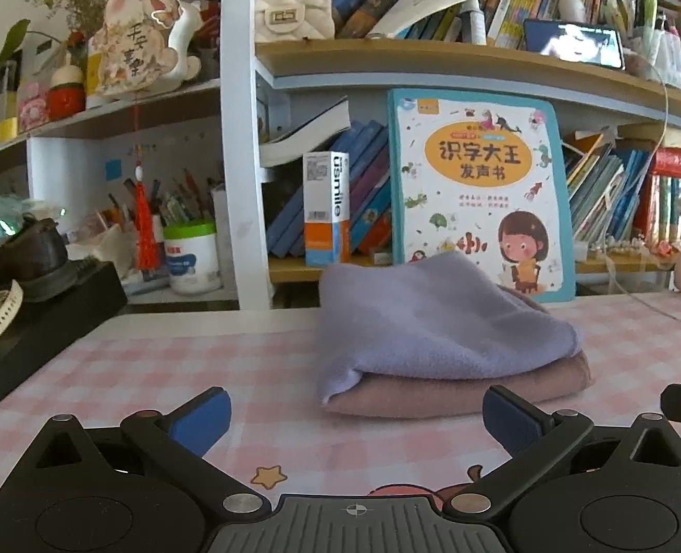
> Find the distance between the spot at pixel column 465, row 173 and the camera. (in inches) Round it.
about 18 in
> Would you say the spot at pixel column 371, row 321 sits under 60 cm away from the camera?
yes
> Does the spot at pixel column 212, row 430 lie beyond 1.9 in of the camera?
yes
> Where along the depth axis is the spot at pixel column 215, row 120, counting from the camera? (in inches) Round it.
about 28 in
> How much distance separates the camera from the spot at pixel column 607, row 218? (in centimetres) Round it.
about 53 cm
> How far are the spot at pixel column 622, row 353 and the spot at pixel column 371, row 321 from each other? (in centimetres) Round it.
about 26 cm
